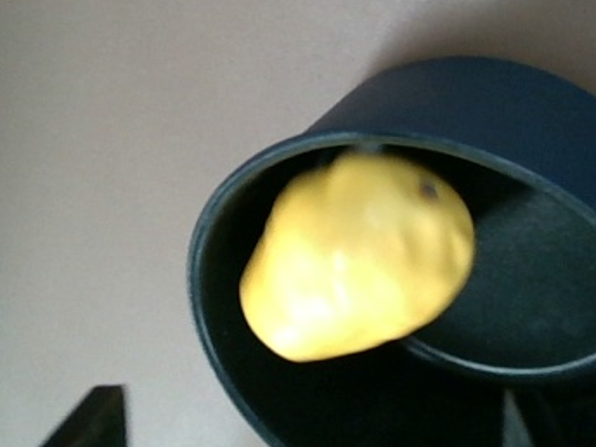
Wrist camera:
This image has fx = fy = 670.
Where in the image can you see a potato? (354, 253)
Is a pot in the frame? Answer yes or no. Yes.
